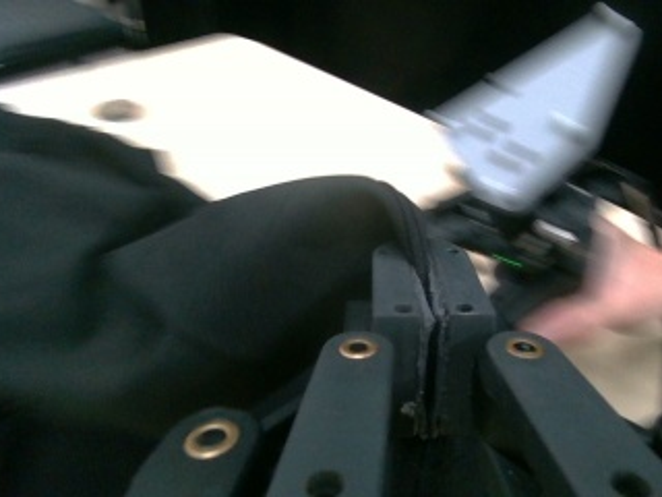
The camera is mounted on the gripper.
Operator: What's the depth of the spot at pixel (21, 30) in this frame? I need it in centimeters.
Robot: Around 107.1cm.
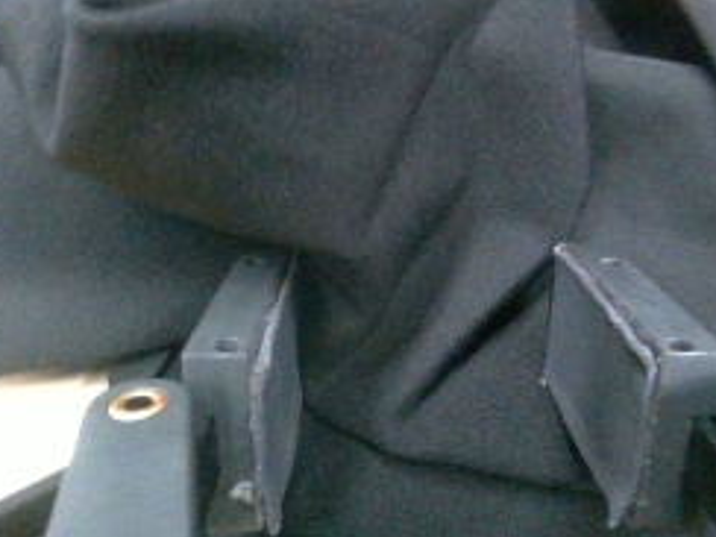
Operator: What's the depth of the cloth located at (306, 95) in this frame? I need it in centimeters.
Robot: Around 8.5cm.
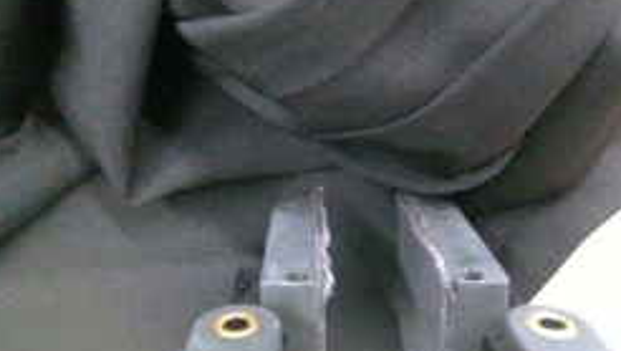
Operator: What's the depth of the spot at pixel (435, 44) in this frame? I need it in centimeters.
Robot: Around 8.3cm.
